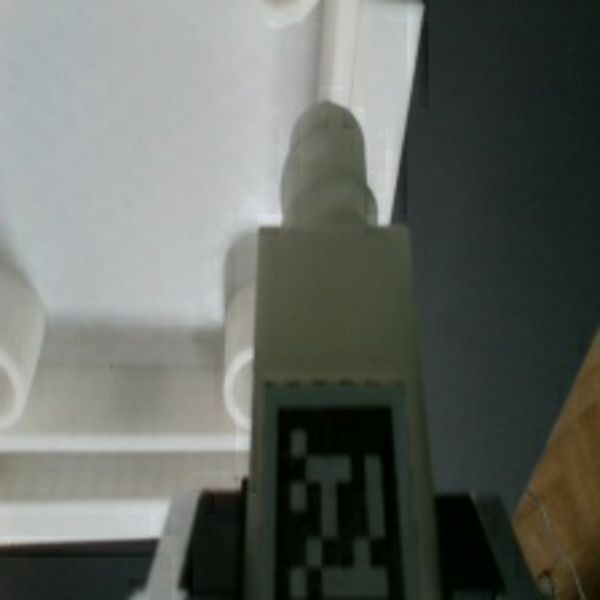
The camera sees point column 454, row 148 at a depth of 0.188 metres.
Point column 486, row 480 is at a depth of 0.296 metres.
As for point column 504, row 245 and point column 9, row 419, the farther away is point column 504, row 245.
